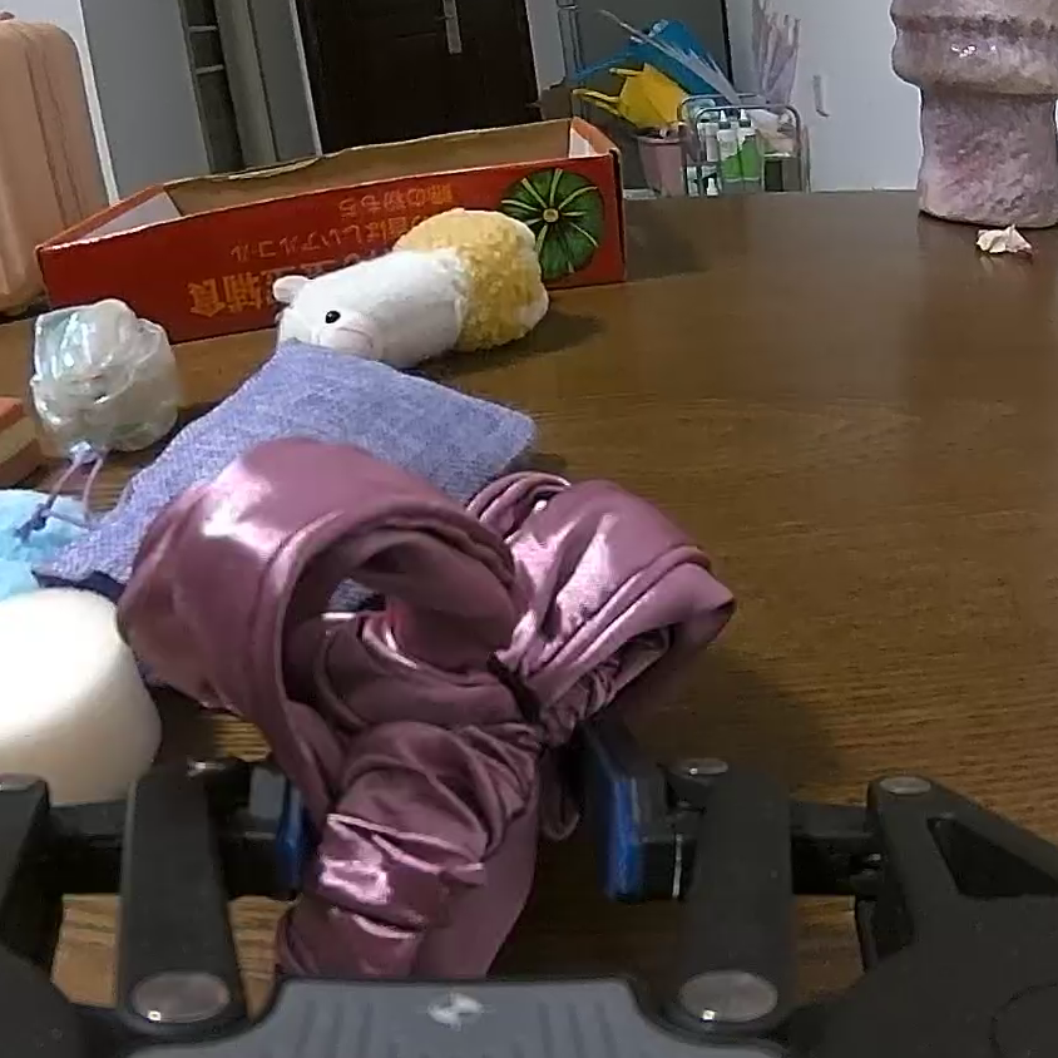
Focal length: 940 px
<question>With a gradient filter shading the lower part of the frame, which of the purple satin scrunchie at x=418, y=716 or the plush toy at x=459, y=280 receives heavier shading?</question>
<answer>the purple satin scrunchie</answer>
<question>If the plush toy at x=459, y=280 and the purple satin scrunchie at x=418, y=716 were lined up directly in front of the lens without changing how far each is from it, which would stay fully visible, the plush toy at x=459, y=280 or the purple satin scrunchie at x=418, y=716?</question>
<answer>the purple satin scrunchie</answer>
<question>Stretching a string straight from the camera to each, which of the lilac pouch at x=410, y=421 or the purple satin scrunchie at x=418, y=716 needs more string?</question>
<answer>the lilac pouch</answer>
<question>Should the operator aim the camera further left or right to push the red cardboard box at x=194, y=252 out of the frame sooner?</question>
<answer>right</answer>
